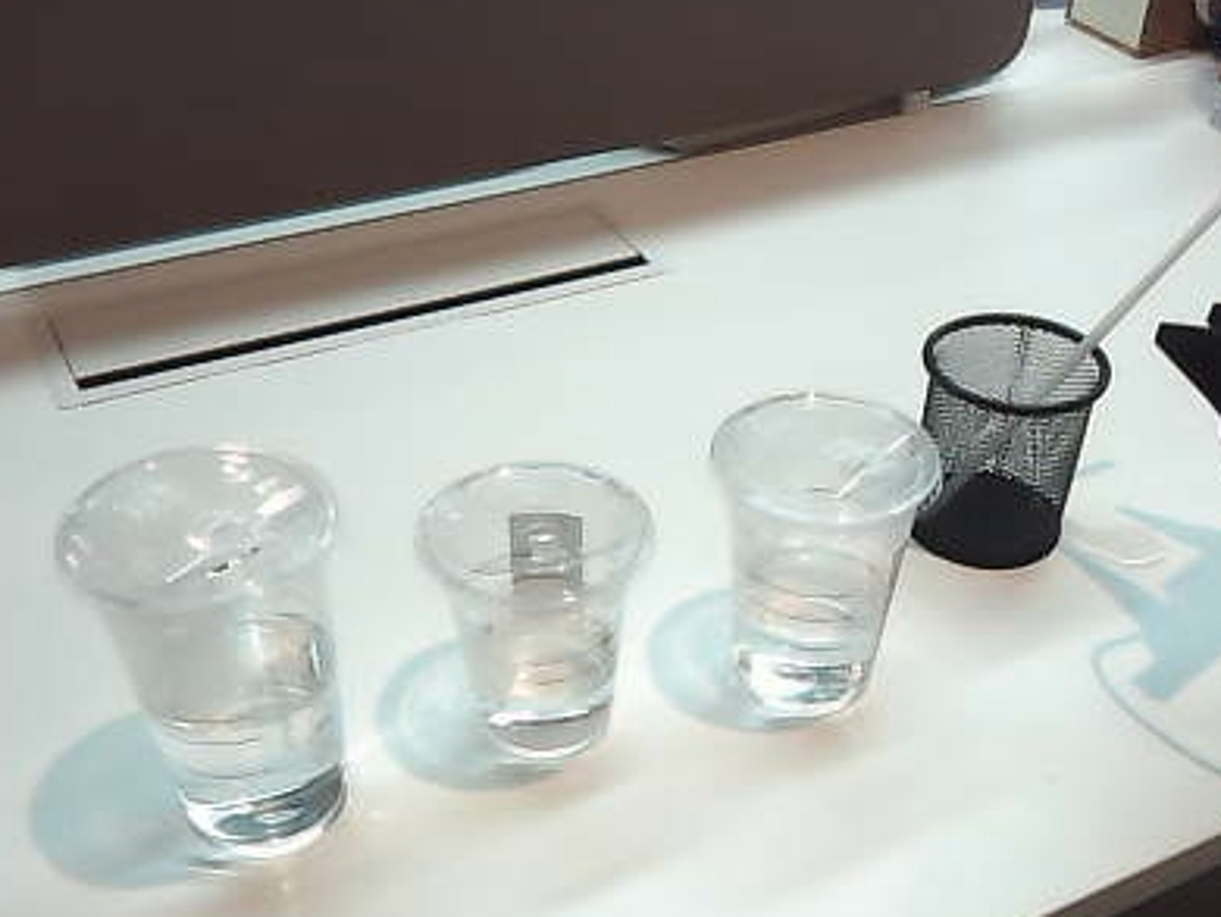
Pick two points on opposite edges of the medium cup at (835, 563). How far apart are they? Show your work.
Real size ≈ 13.9 cm
Endpoints: (817, 397), (851, 702)
Apparent size = √((851 - 817)² + (702 - 397)²) = 307 px
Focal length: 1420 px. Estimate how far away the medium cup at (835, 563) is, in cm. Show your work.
Distance = focal length × real size / apparent size = 1420 × 13.9 / 307 = 64.3 cm
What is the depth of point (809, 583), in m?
0.599
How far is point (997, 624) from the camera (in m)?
0.704
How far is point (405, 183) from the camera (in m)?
0.999
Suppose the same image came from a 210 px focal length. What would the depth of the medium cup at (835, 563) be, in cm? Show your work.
Distance = focal length × real size / apparent size = 210 × 13.9 / 307 = 9.5 cm
